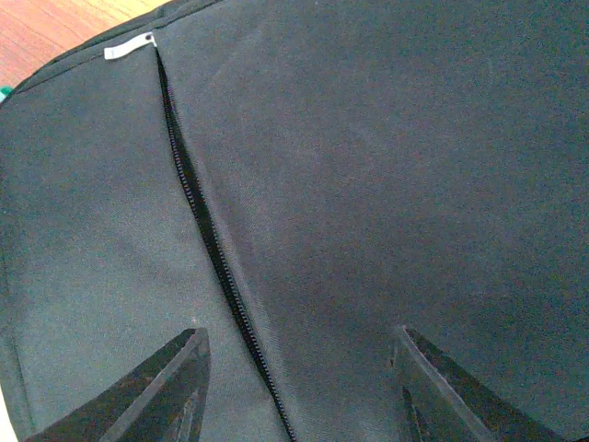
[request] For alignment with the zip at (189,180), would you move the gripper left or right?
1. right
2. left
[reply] 2.
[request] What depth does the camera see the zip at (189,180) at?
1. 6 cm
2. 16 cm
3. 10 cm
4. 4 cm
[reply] 2.
